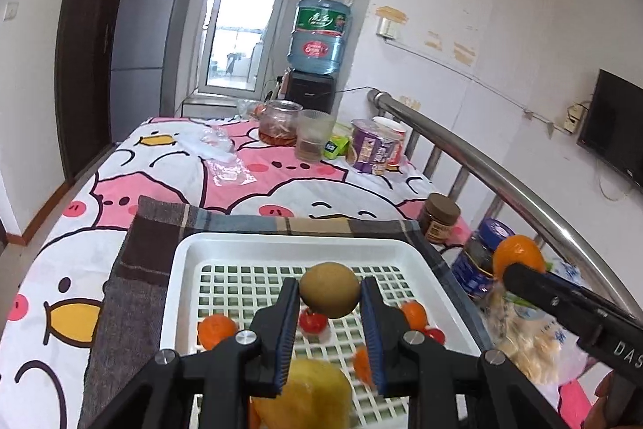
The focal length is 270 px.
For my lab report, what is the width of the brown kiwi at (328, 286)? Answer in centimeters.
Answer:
I'd estimate 2.6 centimeters.
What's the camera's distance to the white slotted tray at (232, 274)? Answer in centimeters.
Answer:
About 29.5 centimeters.
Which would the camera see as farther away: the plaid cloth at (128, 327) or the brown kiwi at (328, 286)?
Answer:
The plaid cloth lies farther out.
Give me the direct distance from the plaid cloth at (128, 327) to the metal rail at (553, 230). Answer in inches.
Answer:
About 26.1 inches.
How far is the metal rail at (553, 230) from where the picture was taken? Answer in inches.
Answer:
Close to 15.4 inches.
